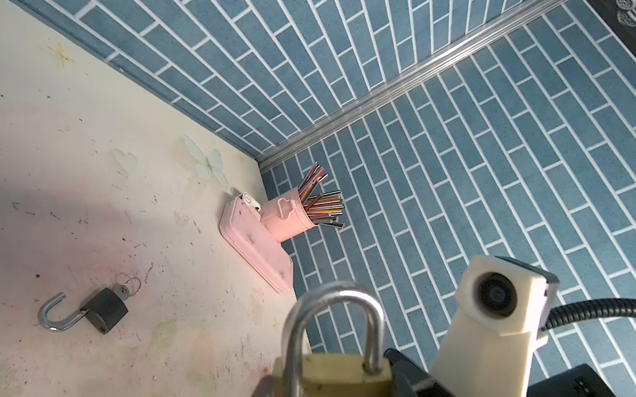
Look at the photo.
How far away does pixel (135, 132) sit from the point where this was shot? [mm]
461 mm.

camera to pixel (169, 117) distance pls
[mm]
549 mm.

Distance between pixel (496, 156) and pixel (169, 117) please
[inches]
26.1 in.

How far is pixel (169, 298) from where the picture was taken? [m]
0.388 m.

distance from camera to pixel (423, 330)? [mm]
645 mm.

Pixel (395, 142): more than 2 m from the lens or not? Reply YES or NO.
NO.

